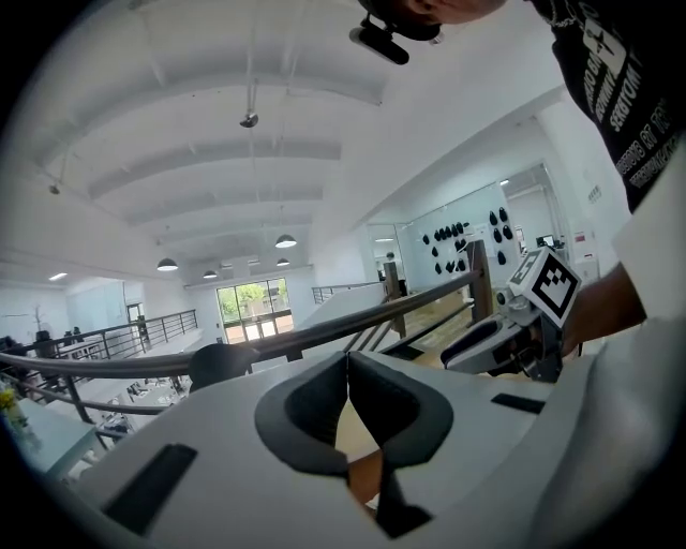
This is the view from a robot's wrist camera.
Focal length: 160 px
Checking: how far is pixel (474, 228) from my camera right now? I'd say 2.63 meters.
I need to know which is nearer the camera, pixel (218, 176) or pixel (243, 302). Looks like pixel (218, 176).
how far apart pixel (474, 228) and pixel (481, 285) About 2.19 meters.
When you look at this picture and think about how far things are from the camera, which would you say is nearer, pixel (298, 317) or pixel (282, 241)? Pixel (282, 241) is nearer.
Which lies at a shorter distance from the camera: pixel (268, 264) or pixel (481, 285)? pixel (481, 285)
